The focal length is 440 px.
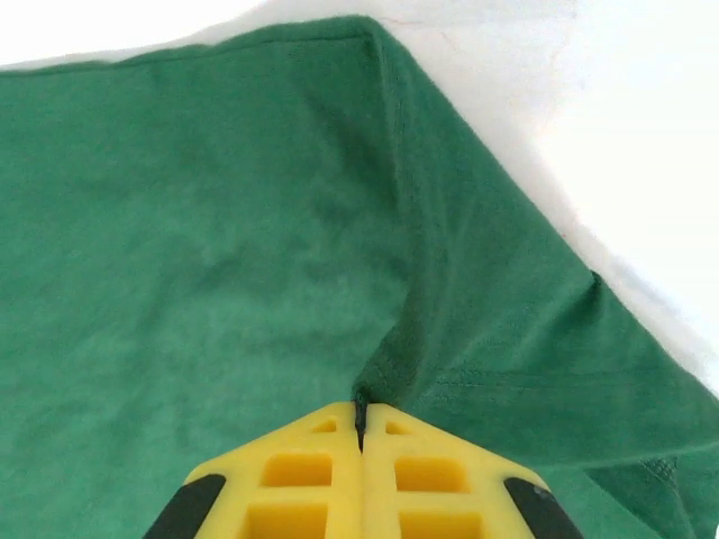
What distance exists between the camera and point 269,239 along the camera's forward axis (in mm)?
148

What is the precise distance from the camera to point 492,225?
0.13 m

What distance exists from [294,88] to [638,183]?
0.11 m

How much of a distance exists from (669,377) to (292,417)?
0.13 metres

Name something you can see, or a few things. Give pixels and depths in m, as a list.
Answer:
- green shirt [202, 226]: 0.147 m

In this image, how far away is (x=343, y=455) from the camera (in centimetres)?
6.9

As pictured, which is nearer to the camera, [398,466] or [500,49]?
[398,466]

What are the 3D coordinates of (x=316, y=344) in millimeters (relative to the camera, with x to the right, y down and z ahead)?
(-15, 26, 157)

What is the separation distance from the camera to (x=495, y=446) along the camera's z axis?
0.498 ft

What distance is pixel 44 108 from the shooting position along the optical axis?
0.448 ft

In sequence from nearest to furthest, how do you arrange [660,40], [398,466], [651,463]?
1. [398,466]
2. [660,40]
3. [651,463]

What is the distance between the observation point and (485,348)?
14.3 centimetres

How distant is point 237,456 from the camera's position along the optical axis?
0.07 m

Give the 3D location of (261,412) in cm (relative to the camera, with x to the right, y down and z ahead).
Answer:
(-3.6, 5.4, 16.6)

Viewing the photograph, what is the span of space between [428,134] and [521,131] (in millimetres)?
33

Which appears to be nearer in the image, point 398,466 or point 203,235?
point 398,466

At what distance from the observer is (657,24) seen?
127 mm

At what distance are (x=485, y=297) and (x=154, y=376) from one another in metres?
0.12
